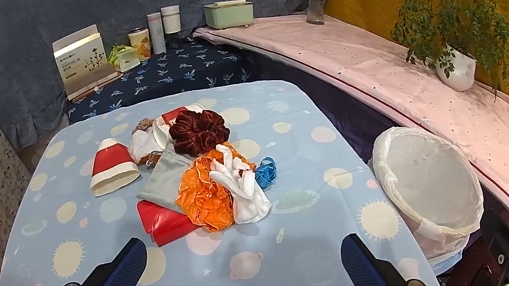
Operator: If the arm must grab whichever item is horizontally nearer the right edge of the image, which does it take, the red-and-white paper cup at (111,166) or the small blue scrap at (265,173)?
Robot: the small blue scrap
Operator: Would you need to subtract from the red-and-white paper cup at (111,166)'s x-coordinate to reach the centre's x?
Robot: no
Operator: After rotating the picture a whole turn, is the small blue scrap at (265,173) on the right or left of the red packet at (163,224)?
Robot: right
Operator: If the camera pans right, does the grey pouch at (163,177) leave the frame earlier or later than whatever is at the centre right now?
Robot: earlier
